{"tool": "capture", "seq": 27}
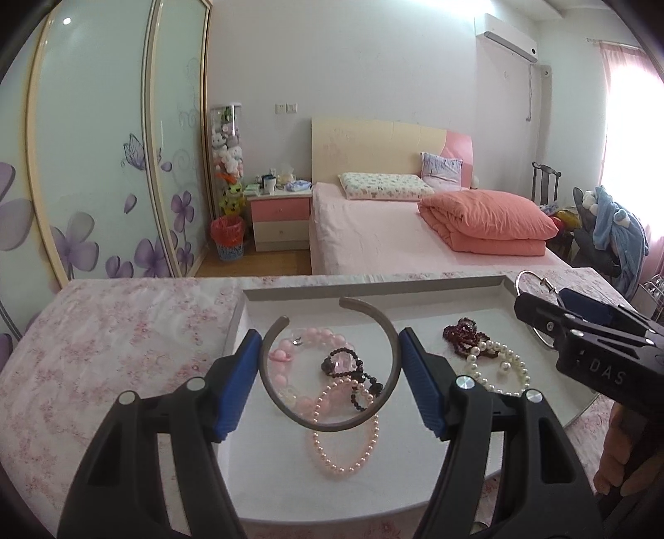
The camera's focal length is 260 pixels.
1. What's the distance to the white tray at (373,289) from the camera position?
27.0 cm
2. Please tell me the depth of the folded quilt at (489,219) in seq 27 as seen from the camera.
99.5 cm
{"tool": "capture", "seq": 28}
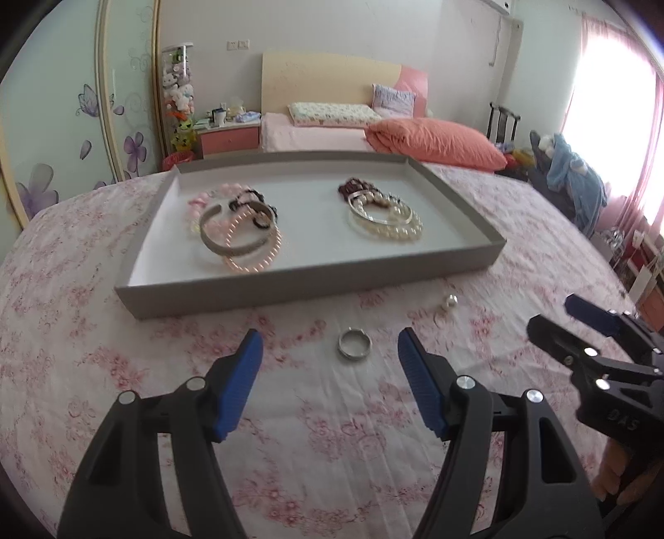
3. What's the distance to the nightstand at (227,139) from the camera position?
157.6 cm
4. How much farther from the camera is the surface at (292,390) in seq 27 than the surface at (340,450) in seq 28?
7.4 cm
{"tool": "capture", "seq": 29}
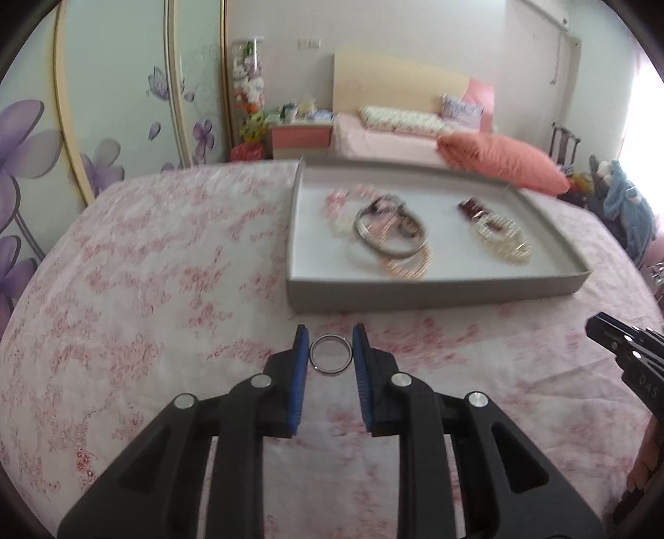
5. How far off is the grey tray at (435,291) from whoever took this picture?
16.7 cm
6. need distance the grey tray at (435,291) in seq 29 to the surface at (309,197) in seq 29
18.3 cm
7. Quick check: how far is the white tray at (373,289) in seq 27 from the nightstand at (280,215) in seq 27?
167.3 cm
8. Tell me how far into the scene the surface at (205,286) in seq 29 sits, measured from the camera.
19.1 cm
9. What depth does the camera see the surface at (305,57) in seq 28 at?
149.0 cm
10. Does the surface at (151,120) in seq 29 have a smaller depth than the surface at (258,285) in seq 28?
No
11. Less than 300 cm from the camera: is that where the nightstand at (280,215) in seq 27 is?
Yes
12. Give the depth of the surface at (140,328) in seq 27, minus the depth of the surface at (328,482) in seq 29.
13.1 cm
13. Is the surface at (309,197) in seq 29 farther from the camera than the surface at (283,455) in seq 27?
Yes
